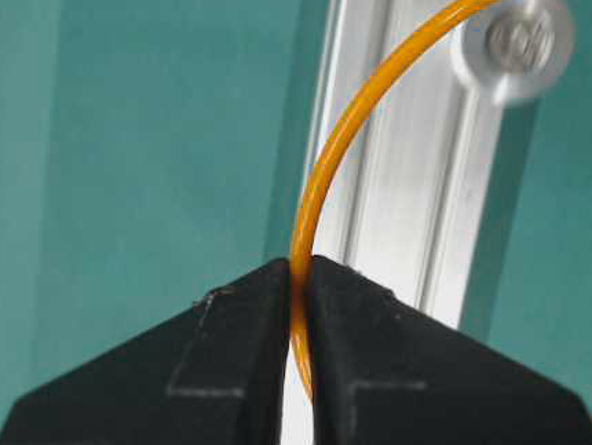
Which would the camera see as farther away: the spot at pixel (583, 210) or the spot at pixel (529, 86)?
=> Farther: the spot at pixel (583, 210)
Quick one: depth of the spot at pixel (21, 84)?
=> Somewhere near 11.8 in.
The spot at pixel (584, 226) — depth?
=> The spot at pixel (584, 226) sits about 13.3 in away.
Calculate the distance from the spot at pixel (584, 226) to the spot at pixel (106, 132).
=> Best guess: 7.1 in.
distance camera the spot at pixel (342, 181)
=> 11.8 in or so.
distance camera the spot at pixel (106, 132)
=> It's 12.2 in away.
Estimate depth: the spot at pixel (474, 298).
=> The depth is 13.5 in.
